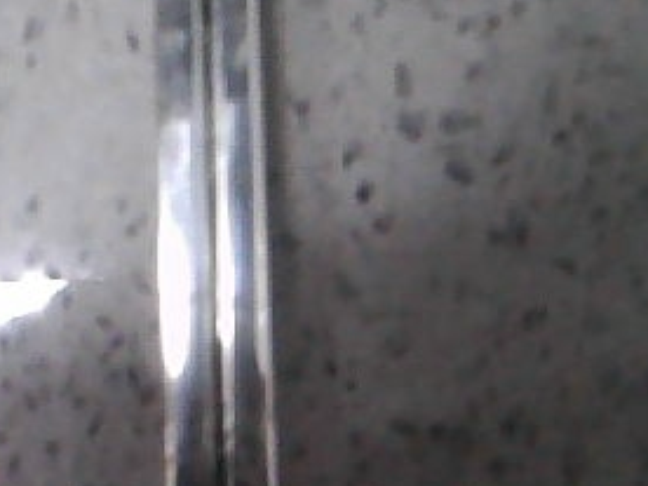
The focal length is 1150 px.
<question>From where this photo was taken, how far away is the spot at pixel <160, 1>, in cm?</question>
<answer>The range from the camera to the spot at pixel <160, 1> is 12.0 cm.</answer>
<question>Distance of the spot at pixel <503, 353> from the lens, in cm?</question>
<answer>From the lens, the spot at pixel <503, 353> is about 12.9 cm away.</answer>
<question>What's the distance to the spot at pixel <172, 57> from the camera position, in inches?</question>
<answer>From the lens, the spot at pixel <172, 57> is about 4.8 in away.</answer>
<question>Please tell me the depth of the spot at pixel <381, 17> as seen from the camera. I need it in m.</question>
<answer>The estimated depth of the spot at pixel <381, 17> from the camera is 0.122 m.</answer>
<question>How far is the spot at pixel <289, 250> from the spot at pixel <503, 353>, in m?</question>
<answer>The distance separating the spot at pixel <289, 250> and the spot at pixel <503, 353> is roughly 0.026 m.</answer>
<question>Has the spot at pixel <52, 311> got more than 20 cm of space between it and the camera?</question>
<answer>No.</answer>
